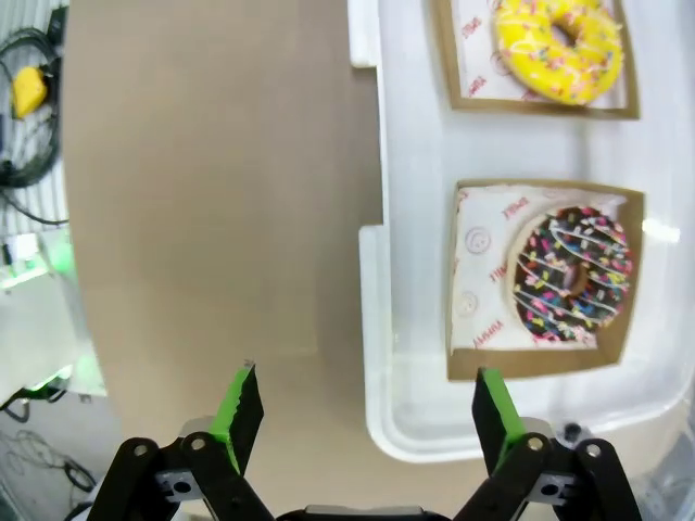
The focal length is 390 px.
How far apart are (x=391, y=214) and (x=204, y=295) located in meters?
0.15

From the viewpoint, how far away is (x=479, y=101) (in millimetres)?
229

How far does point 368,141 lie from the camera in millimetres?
249

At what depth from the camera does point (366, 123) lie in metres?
0.24

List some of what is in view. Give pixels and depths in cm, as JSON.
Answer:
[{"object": "sprinkled donut", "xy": [572, 278], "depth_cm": 22.5}]

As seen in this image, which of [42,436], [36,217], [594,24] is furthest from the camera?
[42,436]

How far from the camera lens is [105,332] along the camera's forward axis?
290 mm

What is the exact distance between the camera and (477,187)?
24.6cm

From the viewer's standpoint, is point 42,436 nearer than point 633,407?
No

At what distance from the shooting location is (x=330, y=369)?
0.29 metres

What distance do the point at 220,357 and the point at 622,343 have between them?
309mm

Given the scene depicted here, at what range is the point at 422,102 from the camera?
0.24 m

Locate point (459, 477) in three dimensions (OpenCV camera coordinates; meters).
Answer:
(0.096, 0.188, 0.313)

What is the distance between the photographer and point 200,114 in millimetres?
246

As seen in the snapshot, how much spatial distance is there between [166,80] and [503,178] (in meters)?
0.24

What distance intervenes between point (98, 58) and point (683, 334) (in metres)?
0.56

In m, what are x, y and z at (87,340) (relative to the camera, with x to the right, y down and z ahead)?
(-0.357, 0.096, 0.440)

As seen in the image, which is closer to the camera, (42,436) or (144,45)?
(144,45)
